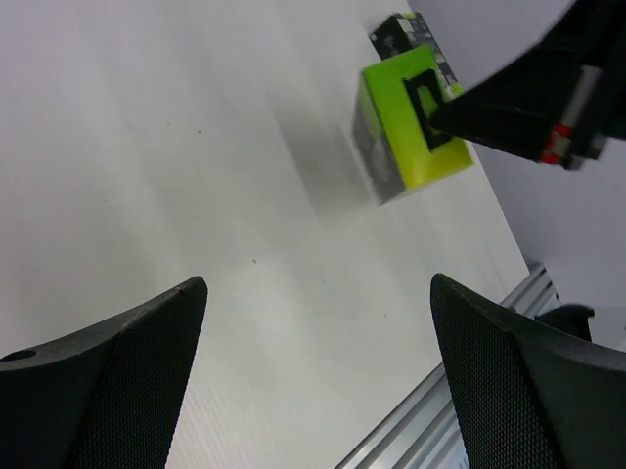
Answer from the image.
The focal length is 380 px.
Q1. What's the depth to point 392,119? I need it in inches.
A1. Roughly 10.8 in from the viewpoint.

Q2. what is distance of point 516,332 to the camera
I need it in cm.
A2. Approximately 8.8 cm.

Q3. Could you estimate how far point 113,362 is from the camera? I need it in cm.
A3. Point 113,362 sits about 8.4 cm away.

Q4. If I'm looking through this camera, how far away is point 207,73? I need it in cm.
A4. Its depth is about 39.7 cm.

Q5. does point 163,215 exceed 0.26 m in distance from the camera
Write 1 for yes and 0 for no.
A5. 1

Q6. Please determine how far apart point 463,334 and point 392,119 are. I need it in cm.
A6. Somewhere around 19.6 cm.

